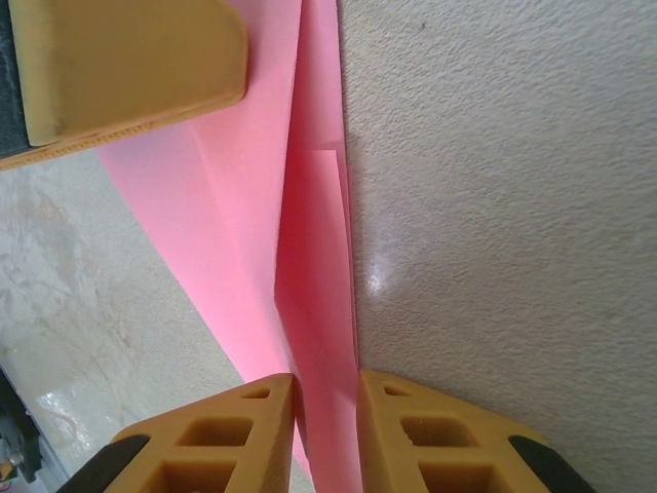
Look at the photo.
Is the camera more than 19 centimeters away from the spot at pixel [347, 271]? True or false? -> false
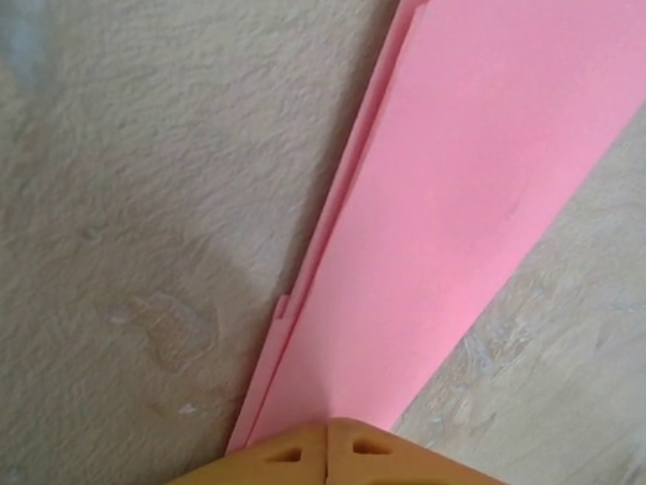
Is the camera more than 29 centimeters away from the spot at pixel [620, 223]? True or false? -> false
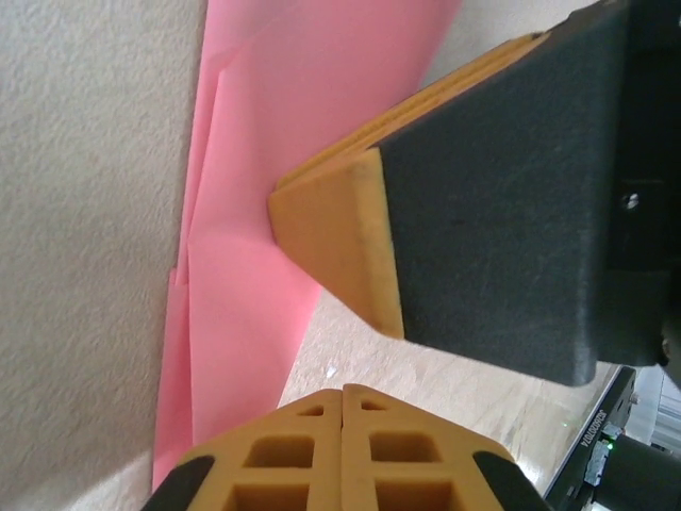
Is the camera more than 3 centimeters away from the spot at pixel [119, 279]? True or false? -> true
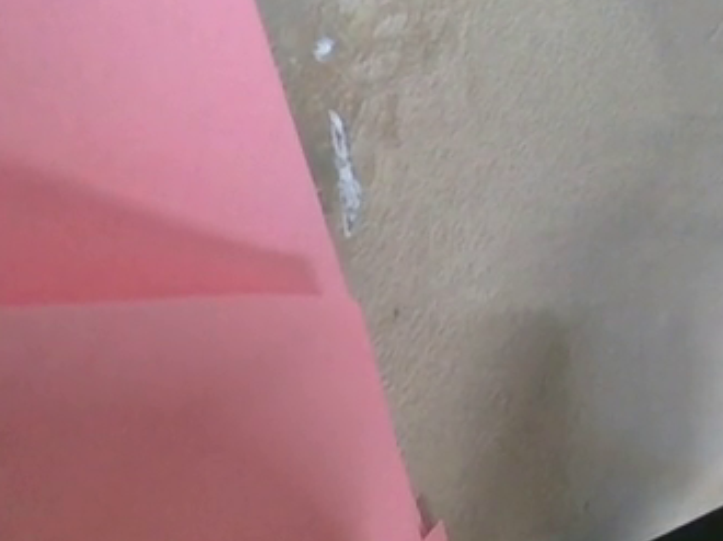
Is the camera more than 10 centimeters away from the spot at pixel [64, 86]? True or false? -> false
